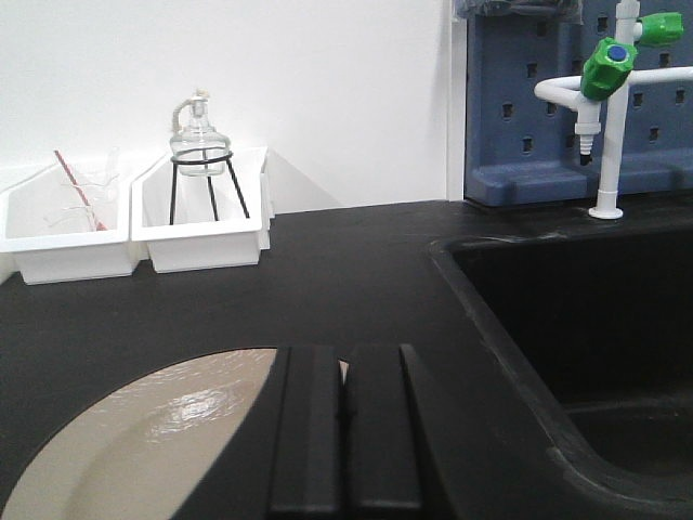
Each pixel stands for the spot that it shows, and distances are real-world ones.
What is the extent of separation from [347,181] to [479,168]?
0.21 metres

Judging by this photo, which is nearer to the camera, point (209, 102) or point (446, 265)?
point (446, 265)

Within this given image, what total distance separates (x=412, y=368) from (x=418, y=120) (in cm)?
77.8

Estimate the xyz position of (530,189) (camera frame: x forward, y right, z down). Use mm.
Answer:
(778, 264, -80)

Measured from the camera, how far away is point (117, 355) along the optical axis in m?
0.50

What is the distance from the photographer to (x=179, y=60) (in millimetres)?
787

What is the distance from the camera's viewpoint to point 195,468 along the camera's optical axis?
0.32 metres

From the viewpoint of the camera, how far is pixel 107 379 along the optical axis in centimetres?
46.4

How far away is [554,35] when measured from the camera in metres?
0.79

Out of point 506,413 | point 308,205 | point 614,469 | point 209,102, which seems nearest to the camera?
point 614,469

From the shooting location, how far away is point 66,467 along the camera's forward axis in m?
0.31

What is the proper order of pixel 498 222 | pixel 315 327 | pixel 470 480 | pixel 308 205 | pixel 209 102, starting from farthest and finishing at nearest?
1. pixel 308 205
2. pixel 209 102
3. pixel 498 222
4. pixel 315 327
5. pixel 470 480

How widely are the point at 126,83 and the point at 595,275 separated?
0.71 metres

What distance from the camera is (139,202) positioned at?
0.65 m

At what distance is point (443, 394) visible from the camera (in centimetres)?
9.7

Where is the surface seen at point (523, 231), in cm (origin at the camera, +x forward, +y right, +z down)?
(72.5, 23.8, -1.8)

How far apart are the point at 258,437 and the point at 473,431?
34 mm

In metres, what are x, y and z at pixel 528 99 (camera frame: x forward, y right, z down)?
(0.821, 0.277, -0.221)

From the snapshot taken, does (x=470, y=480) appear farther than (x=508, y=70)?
No

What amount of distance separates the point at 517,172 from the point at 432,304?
366 millimetres

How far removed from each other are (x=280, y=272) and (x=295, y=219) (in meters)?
0.21

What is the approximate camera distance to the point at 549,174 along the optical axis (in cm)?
80.6

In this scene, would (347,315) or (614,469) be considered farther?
(347,315)
